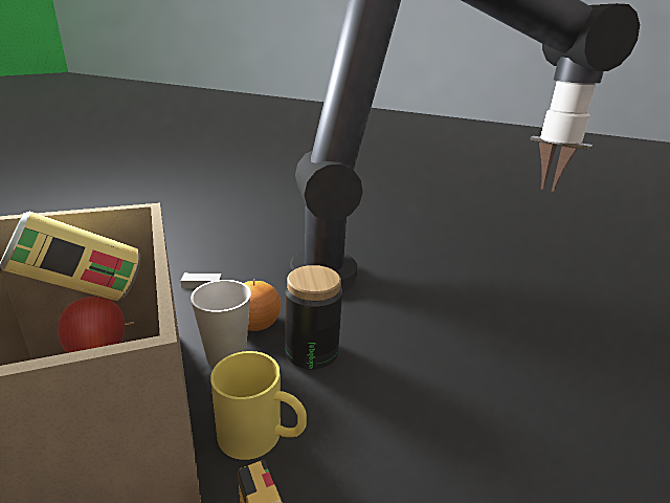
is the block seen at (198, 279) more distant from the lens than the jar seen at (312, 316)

Yes

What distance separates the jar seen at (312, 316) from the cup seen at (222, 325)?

0.118 meters

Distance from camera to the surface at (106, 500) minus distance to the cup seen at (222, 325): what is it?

-0.199 meters

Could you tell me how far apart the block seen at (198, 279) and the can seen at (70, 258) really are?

0.337 meters

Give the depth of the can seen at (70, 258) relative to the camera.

0.449 meters

